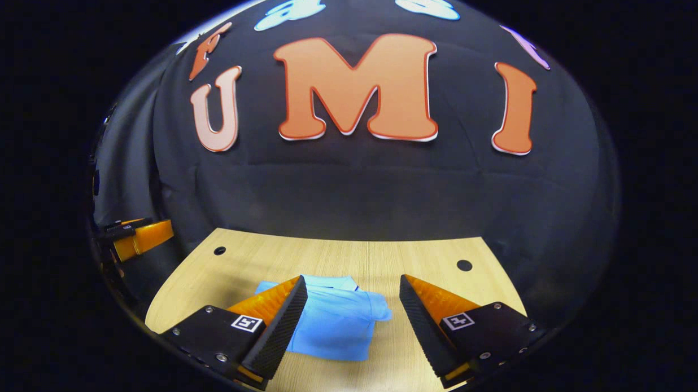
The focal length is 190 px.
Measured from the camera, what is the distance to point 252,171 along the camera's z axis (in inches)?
18.42

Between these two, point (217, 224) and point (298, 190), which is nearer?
point (298, 190)

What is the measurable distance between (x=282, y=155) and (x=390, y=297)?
0.481m

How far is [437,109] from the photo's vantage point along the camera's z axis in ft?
1.073

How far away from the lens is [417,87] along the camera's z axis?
305 mm

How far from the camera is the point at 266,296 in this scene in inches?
3.92

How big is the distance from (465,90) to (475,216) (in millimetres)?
426

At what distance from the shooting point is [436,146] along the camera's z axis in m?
0.378

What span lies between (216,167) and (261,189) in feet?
0.633

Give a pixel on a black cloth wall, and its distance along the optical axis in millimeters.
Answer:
(354, 186), 465 millimeters

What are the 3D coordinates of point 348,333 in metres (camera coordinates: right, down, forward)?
(-0.001, 0.315, 0.266)

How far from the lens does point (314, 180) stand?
18.34 inches

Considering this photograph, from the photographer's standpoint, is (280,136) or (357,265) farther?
(357,265)

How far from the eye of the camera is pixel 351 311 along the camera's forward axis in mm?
322

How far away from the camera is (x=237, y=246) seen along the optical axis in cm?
55.5

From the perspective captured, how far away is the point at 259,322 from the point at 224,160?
21.87 inches

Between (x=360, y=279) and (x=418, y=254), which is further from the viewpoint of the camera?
(x=418, y=254)

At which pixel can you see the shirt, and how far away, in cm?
(336, 321), 29.4 cm

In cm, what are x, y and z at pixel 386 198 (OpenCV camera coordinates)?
(10.1, 0.8, 47.6)
